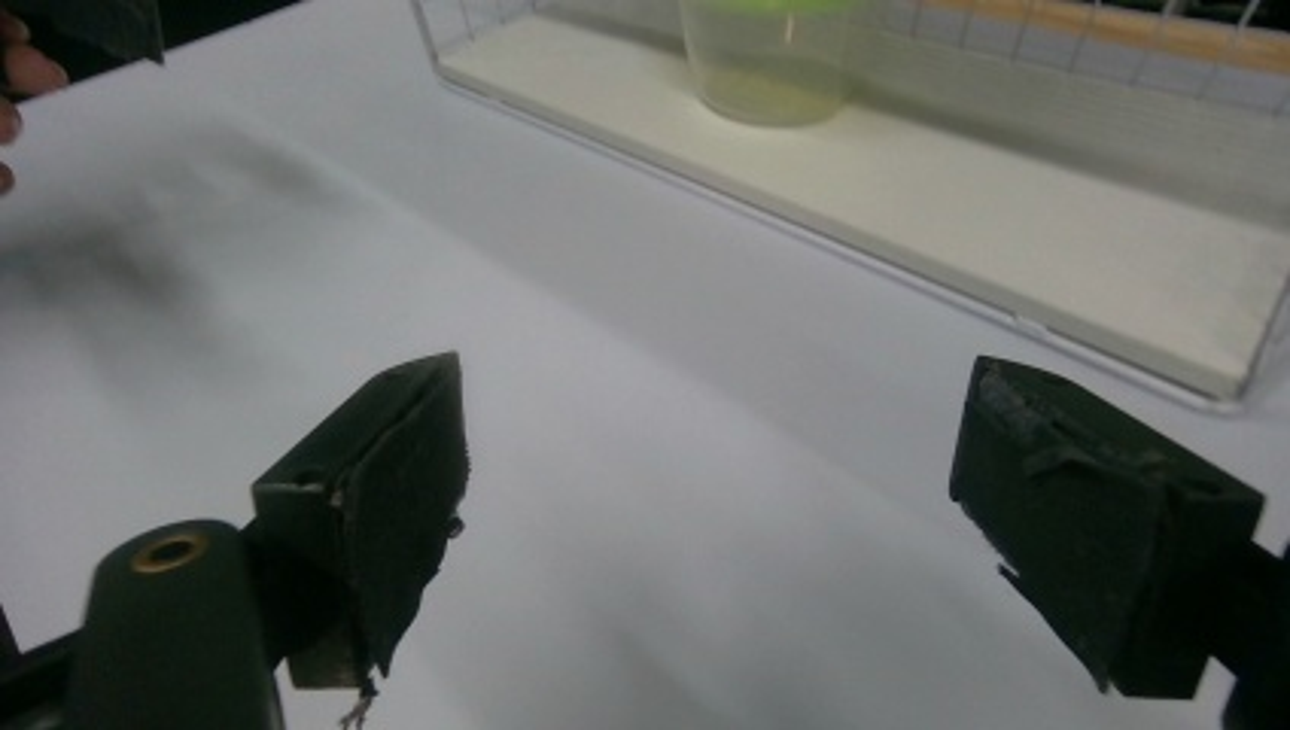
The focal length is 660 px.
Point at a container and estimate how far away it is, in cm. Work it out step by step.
Location: (765, 44)
Opposite edges: (689, 62), (844, 62)
Size in pixels = 844 − 689 = 155 px
Physical size ≈ 6.7 cm
Distance = focal length × physical size / size in pixels = 660 × 6.7 / 155 = 28.5 cm
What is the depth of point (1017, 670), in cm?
15.4
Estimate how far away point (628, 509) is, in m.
0.192
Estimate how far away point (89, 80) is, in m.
0.441
